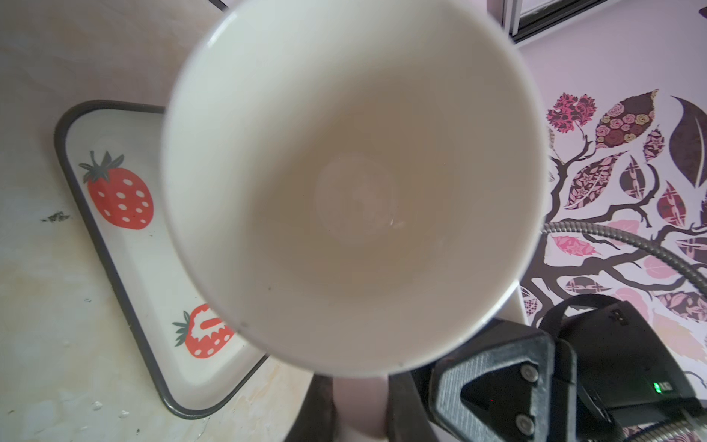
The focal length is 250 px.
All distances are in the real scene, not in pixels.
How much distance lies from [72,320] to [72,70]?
0.182 metres

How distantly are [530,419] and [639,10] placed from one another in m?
0.800

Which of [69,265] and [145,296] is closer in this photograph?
[69,265]

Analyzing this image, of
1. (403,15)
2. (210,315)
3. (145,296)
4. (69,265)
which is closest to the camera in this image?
(403,15)

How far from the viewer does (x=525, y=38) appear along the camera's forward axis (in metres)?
0.571

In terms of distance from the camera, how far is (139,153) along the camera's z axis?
22.9cm

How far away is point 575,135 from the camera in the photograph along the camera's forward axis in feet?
1.787

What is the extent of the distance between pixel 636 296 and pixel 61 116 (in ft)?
2.877

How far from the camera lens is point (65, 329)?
0.575 feet

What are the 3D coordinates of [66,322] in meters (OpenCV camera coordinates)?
(-0.194, 0.064, 0.176)

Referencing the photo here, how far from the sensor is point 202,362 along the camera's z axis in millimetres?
243

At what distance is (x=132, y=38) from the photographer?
245 mm

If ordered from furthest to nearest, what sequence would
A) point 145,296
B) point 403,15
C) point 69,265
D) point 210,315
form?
point 210,315 > point 145,296 > point 69,265 > point 403,15

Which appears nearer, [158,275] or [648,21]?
[158,275]

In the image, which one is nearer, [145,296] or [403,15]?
[403,15]

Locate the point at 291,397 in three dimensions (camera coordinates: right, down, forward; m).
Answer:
(-0.078, 0.207, 0.329)

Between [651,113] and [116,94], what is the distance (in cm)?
86.1

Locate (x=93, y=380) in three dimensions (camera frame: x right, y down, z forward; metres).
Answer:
(-0.181, 0.104, 0.183)

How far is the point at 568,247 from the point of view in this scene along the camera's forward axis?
55.3cm

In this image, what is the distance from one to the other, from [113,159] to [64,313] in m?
0.112

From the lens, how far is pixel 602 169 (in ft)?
1.721

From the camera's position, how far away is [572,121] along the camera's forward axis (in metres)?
0.547

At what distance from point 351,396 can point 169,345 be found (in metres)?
0.231
